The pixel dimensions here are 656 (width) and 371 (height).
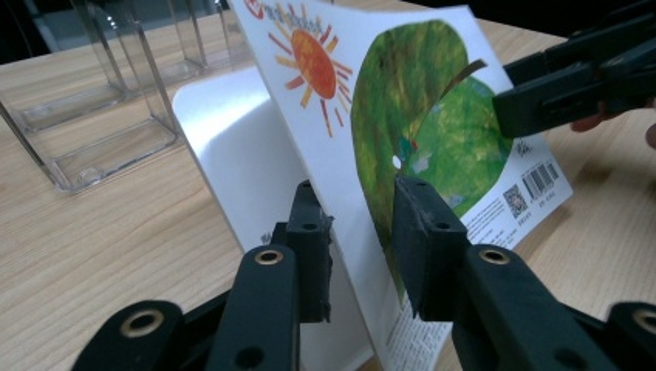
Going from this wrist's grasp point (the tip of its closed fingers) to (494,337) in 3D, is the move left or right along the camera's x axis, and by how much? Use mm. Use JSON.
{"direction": "right", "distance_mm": 18}

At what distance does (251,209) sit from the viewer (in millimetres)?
127

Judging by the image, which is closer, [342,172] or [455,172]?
[342,172]

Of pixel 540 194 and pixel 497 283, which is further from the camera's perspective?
pixel 540 194

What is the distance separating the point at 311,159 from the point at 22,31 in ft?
5.755

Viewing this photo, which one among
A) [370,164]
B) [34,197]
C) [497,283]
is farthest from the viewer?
[34,197]

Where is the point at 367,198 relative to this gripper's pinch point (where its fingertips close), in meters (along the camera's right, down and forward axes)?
(0.002, -0.004, -0.014)

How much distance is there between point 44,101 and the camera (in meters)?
0.304

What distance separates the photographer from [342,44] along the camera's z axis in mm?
114

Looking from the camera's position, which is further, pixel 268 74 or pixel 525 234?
pixel 525 234

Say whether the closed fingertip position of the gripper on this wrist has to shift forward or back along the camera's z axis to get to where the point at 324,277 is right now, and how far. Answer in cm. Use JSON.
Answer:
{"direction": "back", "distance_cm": 3.5}

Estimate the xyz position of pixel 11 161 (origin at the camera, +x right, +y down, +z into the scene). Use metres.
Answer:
(-0.227, -0.017, 0.239)

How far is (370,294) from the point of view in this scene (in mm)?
92

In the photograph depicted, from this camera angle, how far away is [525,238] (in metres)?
0.187

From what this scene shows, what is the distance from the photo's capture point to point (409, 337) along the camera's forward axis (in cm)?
10.1

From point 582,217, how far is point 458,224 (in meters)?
0.174

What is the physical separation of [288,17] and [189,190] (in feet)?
0.505

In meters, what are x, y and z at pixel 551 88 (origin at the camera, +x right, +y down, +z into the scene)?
(0.104, -0.045, 0.155)

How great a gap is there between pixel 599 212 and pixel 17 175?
0.378 metres

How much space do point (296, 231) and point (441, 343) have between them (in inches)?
3.60

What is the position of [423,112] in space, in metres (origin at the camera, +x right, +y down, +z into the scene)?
(0.042, -0.033, 0.149)

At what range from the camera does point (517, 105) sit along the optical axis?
16.2 centimetres

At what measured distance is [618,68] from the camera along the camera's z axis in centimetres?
14.3

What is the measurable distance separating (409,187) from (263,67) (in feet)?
0.167

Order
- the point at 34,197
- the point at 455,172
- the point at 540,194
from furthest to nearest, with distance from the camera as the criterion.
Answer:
the point at 34,197 > the point at 540,194 > the point at 455,172

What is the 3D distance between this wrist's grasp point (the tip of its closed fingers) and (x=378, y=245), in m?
0.019

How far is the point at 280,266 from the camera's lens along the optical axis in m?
0.068
